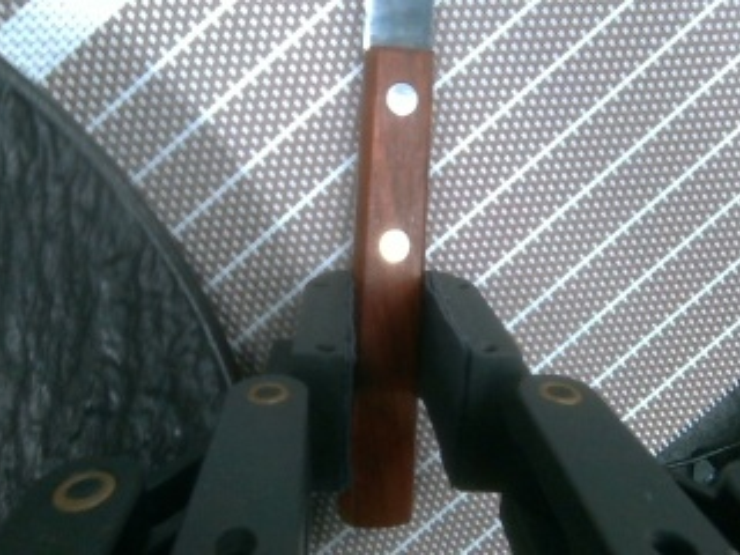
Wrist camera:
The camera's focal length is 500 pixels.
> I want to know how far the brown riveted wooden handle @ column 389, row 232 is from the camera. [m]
0.085 metres
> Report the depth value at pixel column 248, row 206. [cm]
10.1 centimetres
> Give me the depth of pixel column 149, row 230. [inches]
3.1 inches
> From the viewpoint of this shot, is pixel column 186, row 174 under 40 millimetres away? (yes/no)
No
